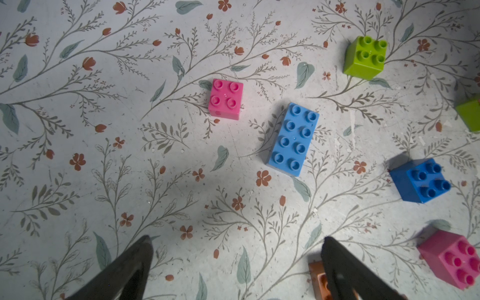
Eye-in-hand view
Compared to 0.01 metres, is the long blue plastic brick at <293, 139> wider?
yes
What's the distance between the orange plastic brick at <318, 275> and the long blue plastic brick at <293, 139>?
0.117 metres
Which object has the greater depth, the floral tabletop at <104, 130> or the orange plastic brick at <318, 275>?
the floral tabletop
